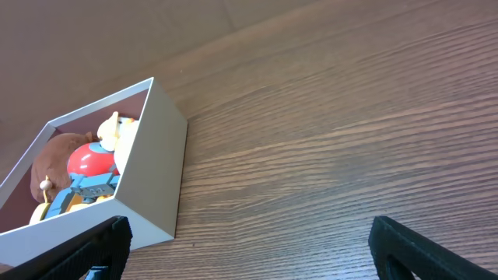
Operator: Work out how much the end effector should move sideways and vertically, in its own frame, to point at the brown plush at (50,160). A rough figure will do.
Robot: left by 25 cm and down by 8 cm
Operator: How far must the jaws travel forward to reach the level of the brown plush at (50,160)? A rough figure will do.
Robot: 20 cm
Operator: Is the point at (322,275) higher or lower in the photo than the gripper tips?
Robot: lower
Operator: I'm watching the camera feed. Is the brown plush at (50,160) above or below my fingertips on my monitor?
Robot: above
